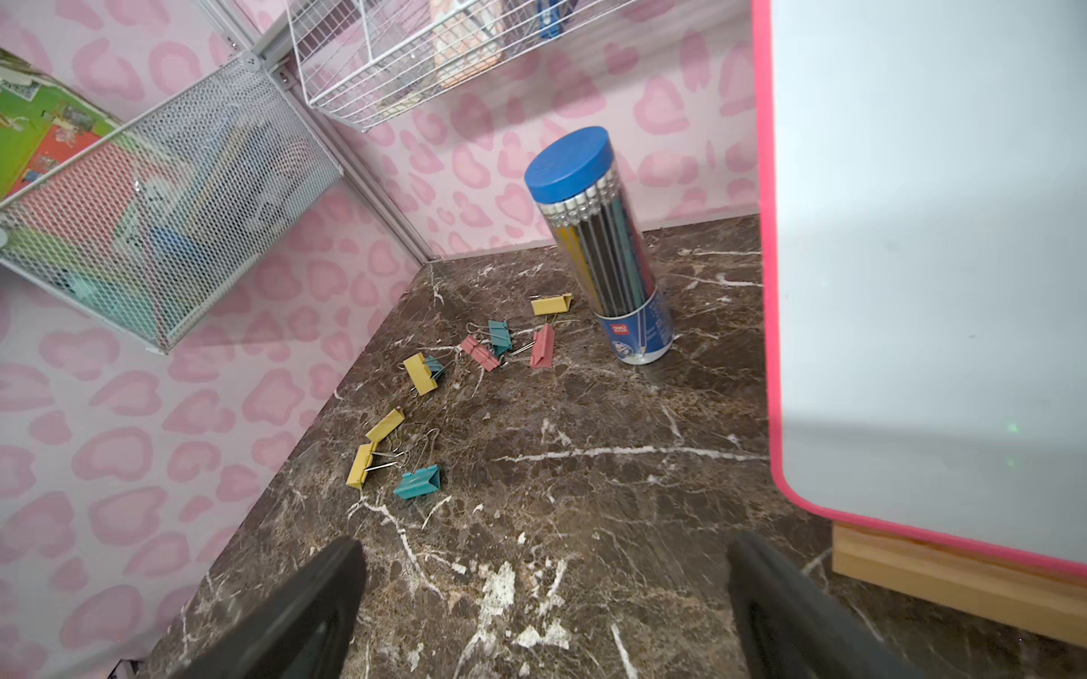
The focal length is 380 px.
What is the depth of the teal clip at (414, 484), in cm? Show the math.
Real size ~ 5.2 cm
Opposite edges: (394, 491), (439, 476)
Size in the image = sqrt((439 - 394)**2 + (491 - 476)**2) = 47 px
Depth = focal length * real size / size in the image = 380 * 5.2 / 47 = 42.0 cm
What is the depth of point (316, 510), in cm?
50.2
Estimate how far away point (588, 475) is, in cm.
34.8
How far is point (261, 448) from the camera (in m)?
0.629
